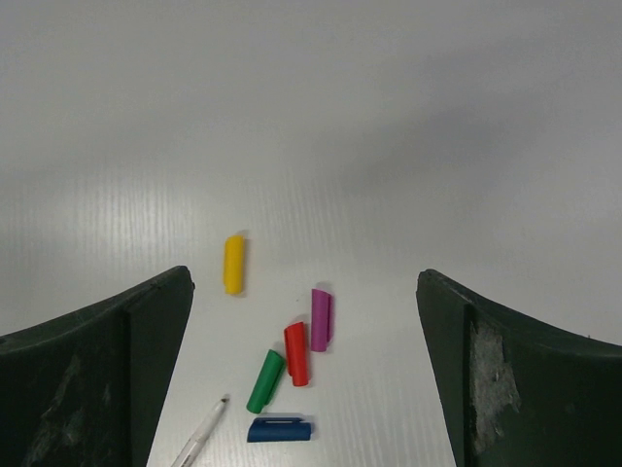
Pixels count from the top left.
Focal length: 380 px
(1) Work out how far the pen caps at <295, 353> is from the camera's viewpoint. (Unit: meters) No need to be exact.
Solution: Approximately 0.26 m.
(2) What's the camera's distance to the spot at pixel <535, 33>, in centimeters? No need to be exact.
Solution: Roughly 29 cm from the viewpoint.
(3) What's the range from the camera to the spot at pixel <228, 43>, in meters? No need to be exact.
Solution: Maybe 0.31 m.
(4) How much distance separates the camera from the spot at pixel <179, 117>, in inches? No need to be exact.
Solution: Maybe 12 in.
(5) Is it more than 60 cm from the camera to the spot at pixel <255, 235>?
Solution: No.
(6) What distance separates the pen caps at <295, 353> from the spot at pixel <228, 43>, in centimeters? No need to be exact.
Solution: That's roughly 25 cm.
